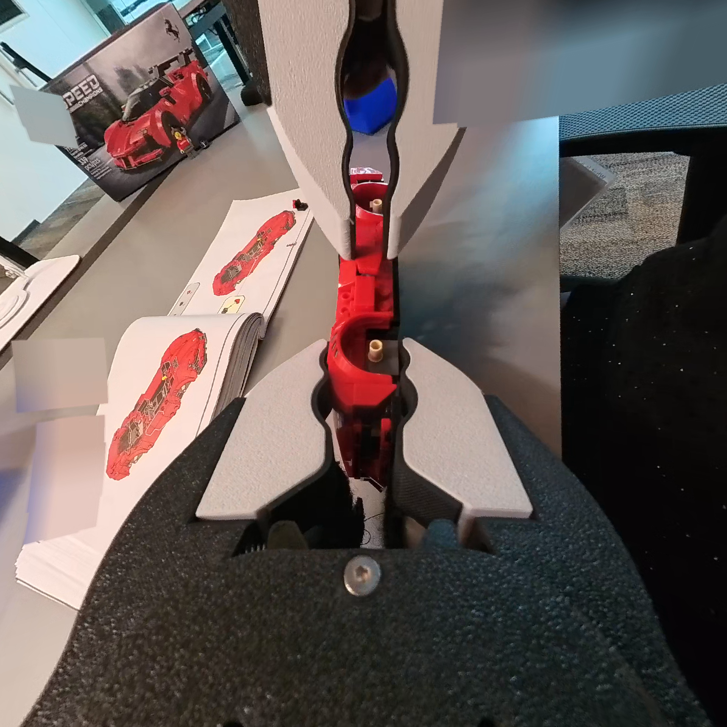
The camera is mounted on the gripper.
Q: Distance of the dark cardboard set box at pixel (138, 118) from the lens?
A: approx. 47.3 cm
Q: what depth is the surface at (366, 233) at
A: approx. 14.4 cm
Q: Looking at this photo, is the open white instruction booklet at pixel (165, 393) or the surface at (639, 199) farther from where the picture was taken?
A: the surface at (639, 199)
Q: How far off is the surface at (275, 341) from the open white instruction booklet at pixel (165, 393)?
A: approx. 8.5 cm
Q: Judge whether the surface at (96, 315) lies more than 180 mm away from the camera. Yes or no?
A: yes
